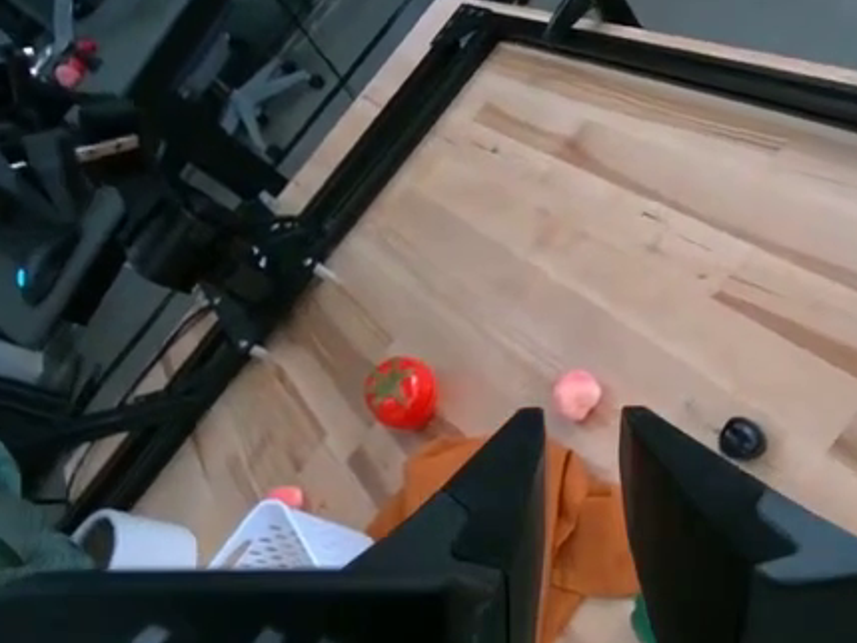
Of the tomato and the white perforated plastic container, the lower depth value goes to the white perforated plastic container.
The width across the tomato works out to 5.4 centimeters.
